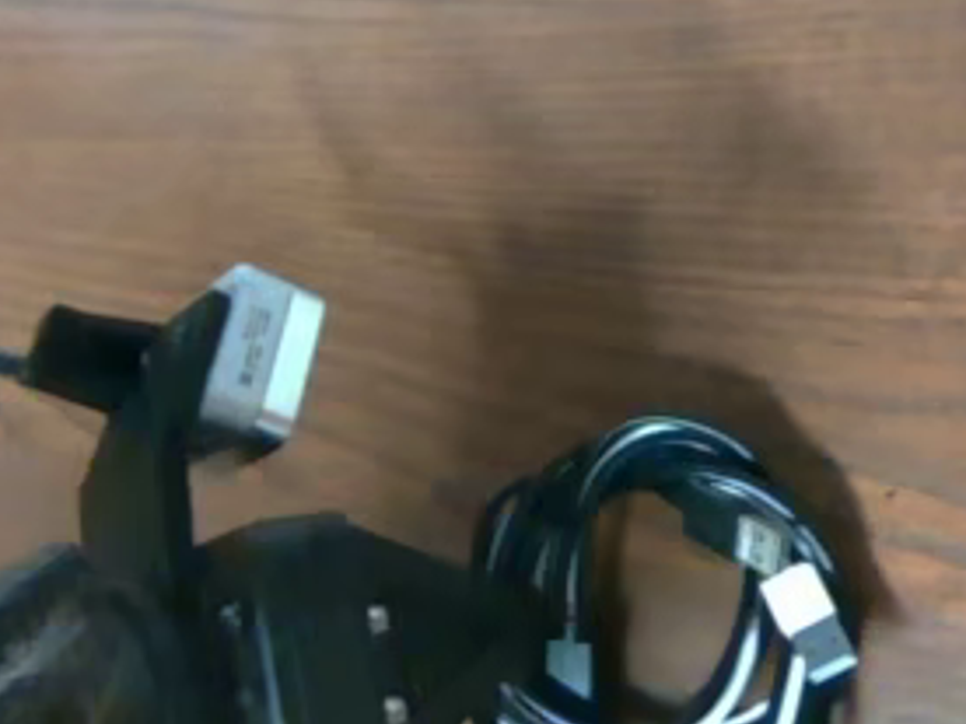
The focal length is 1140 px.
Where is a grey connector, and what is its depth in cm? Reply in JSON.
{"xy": [260, 368], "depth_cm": 26.8}
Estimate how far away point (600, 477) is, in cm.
32.1
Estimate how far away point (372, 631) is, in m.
0.254
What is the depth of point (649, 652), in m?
0.319
